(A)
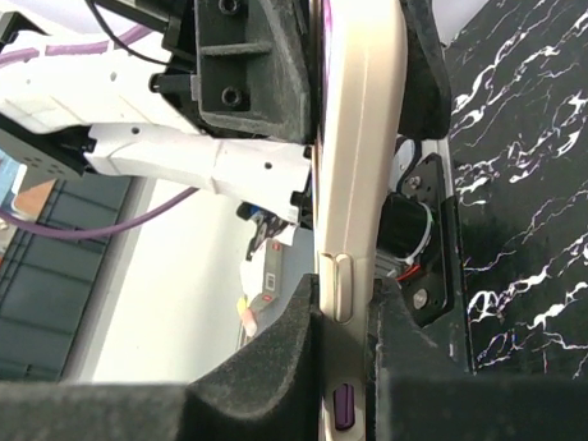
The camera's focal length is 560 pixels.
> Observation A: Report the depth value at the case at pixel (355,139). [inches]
Around 3.7 inches.
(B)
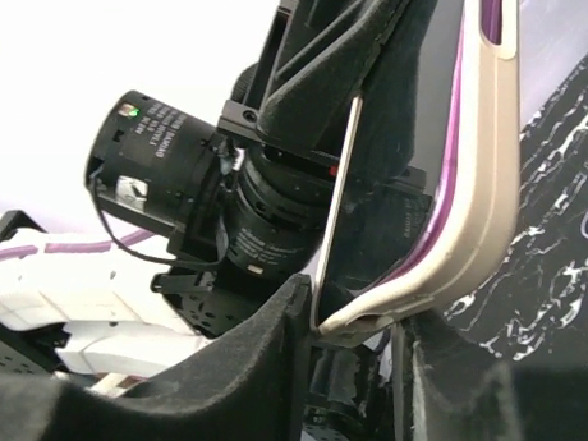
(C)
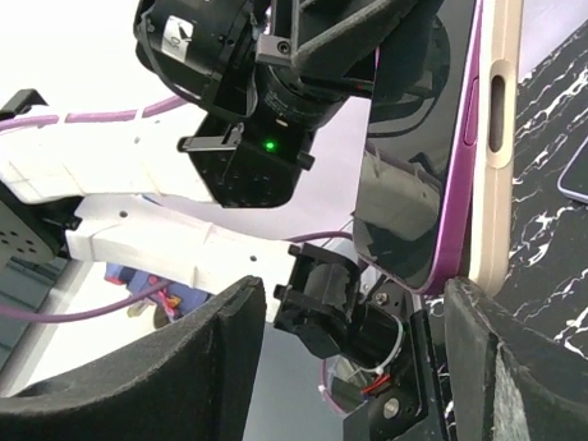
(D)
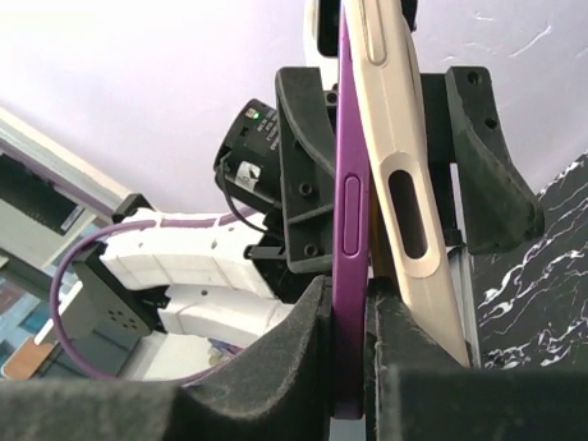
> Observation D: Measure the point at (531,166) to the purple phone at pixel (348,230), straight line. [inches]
Somewhere around 26.5 inches.
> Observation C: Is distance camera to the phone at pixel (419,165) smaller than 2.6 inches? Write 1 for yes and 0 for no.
0
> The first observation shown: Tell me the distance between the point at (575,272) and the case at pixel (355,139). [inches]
Estimated: 13.5 inches.
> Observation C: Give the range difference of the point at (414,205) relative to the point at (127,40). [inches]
That's about -21.9 inches.
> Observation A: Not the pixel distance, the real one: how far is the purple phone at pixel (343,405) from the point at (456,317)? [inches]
Best guess: 15.4 inches.
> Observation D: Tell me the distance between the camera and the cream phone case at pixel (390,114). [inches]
4.4 inches from the camera.
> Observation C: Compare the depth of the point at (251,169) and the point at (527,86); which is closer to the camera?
Looks like the point at (251,169).
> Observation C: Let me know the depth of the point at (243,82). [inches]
Estimated at 12.7 inches.
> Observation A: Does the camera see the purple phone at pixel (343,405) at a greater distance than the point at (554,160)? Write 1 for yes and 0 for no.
0
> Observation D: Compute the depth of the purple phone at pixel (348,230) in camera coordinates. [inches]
I'd say 4.6 inches.
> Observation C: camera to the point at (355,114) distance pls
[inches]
The camera is 29.4 inches from the point at (355,114).
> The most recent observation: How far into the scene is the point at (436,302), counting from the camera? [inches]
Looks like 4.6 inches.
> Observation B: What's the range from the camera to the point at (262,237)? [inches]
Maybe 10.9 inches.
